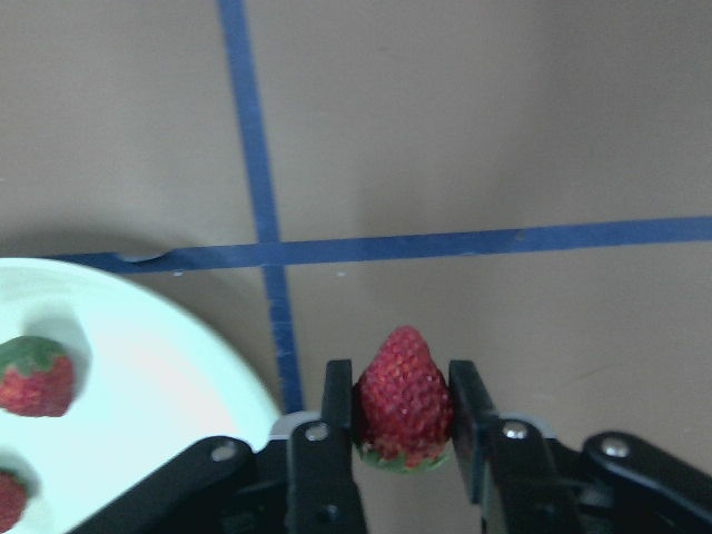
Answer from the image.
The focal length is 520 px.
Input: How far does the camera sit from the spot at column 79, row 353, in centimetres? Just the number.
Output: 22.2
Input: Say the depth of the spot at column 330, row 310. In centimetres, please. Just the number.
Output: 21.8
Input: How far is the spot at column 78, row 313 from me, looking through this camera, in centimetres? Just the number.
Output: 21.4
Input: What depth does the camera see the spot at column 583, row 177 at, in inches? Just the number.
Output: 7.7
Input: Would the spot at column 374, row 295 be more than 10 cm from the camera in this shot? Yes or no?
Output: Yes
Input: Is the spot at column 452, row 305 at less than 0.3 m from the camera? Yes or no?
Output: Yes
